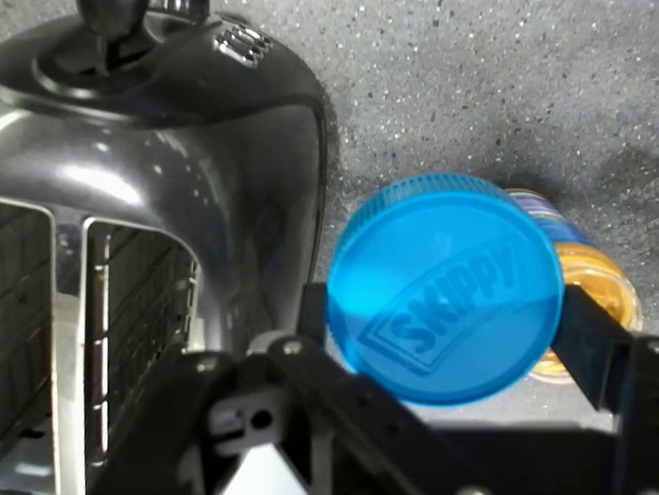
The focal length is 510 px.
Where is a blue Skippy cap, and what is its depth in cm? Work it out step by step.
Location: (446, 280)
Edges: (358, 210), (523, 375)
Apparent size = √((523 − 358)² + (375 − 210)²) = 233 px
Actual size ≈ 7.3 cm
Depth = focal length × actual size / apparent size = 510 × 7.3 / 233 = 16.0 cm
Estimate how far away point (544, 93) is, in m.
0.322
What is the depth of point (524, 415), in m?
0.429
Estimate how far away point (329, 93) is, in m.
0.323
